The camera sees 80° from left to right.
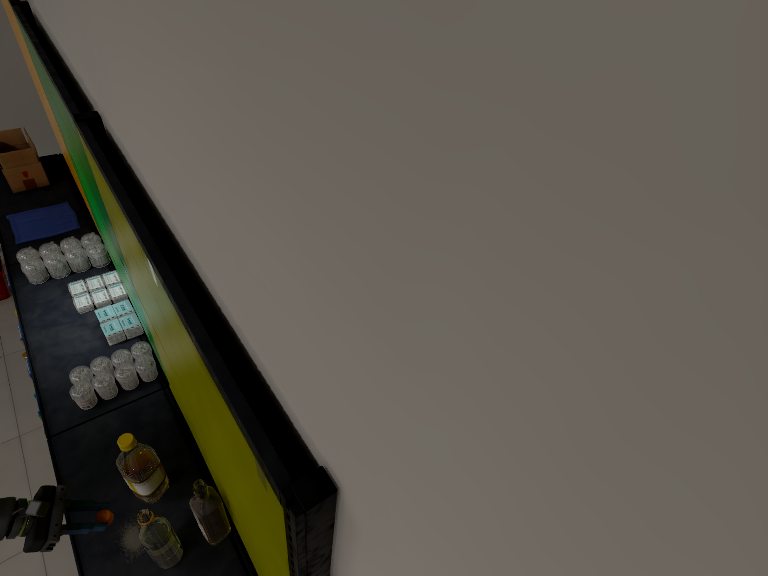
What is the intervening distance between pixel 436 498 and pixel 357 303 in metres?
0.123

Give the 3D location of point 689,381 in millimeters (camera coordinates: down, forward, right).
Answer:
(24, 118, 79)

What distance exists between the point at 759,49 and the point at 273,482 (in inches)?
17.85

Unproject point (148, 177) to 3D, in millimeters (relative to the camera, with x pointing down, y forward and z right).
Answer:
(-173, 712, -369)

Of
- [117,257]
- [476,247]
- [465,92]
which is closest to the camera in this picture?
[465,92]

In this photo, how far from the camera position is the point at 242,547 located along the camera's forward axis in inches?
47.24

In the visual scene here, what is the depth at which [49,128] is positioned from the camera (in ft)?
9.410

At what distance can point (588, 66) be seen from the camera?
0.365 ft

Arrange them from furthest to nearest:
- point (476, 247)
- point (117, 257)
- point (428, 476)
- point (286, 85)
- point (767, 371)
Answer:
point (117, 257) → point (428, 476) → point (286, 85) → point (476, 247) → point (767, 371)

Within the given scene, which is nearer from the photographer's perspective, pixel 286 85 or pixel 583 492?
pixel 583 492

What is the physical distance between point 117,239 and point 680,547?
47.95 inches

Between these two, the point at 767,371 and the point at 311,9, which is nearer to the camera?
the point at 767,371

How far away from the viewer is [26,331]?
1.621 metres

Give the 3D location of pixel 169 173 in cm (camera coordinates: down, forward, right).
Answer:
(-14.4, 56.9, -26.9)

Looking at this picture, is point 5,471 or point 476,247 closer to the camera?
point 476,247

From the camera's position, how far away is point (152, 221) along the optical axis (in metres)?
0.850

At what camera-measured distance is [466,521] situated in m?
0.245

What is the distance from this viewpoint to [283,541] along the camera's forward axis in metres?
0.507

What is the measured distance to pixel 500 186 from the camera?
5.77 inches

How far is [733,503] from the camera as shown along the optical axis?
0.392 feet

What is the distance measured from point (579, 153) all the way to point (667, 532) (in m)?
0.118

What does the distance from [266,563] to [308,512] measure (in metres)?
0.485

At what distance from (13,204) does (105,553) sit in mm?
1779
